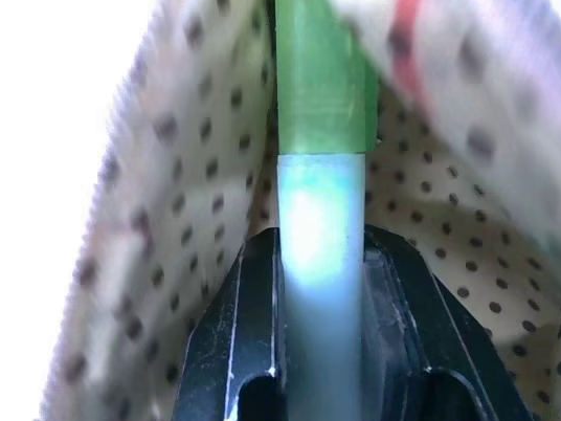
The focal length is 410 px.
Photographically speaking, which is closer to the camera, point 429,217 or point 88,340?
point 88,340

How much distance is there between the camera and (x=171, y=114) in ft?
0.204

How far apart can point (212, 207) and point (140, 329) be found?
27 mm

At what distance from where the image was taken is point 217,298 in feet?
0.229

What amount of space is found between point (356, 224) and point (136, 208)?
0.039 m

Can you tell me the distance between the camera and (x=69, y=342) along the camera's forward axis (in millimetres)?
58

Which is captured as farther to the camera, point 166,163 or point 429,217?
point 429,217

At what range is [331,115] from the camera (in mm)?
73

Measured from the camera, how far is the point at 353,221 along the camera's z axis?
76 millimetres

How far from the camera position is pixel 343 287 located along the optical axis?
0.246ft

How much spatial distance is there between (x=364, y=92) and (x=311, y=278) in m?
0.034

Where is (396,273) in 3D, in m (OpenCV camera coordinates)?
(0.020, 0.011, 0.074)

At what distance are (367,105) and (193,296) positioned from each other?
0.050m

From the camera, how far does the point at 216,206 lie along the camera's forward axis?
0.085 metres

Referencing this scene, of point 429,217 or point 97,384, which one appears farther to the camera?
point 429,217

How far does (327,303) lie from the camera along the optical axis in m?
0.075

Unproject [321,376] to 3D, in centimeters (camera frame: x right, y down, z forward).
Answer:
(0.8, 3.1, 7.7)

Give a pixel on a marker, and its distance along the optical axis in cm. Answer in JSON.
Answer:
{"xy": [319, 149], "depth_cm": 7.4}
